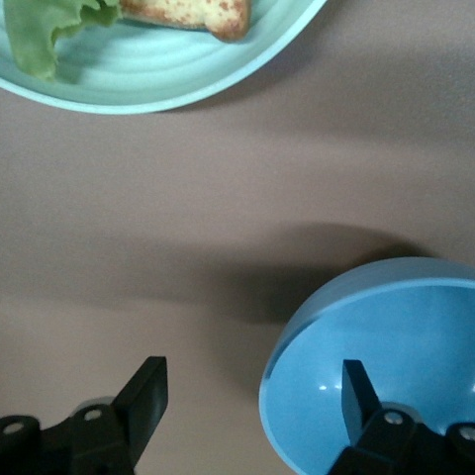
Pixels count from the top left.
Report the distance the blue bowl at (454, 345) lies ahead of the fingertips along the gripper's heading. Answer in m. About 0.044 meters.
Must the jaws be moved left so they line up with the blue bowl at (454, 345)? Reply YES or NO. NO.
